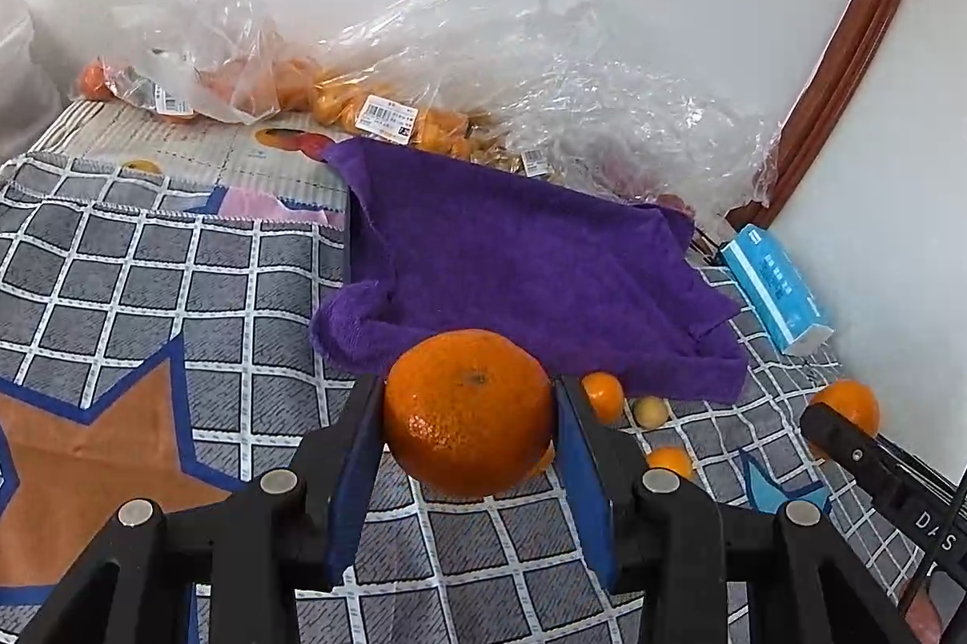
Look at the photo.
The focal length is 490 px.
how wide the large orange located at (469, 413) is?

Approximately 3.9 centimeters.

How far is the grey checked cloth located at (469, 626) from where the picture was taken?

Approximately 17.4 centimeters.

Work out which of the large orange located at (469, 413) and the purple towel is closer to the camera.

The large orange.

